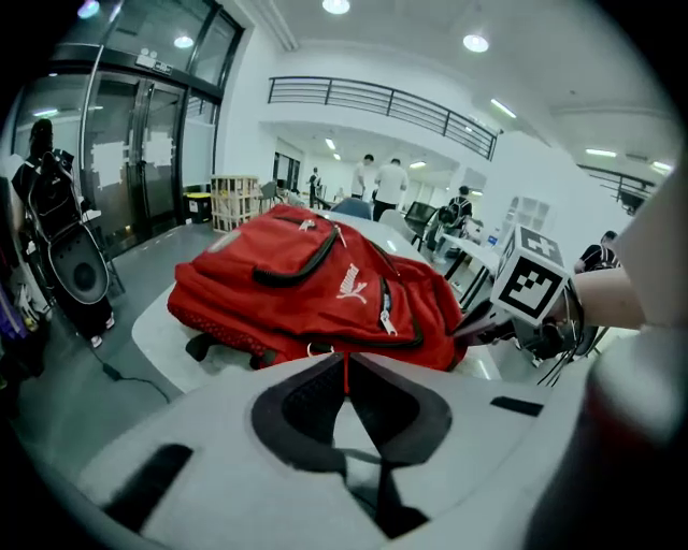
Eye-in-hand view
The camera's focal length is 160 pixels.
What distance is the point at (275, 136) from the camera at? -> It's 3429 mm away.
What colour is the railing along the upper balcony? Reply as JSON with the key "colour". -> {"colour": "black"}
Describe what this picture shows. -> A red Puma backpack lies on a white table in a bright indoor space, with a gripper in the foreground, a marker-covered cube on the right and several people in the background.
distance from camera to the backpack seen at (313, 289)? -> I'd estimate 215 mm.
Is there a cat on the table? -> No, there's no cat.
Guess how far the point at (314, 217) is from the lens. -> Looks like 294 mm.
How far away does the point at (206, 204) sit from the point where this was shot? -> 2296 mm or so.
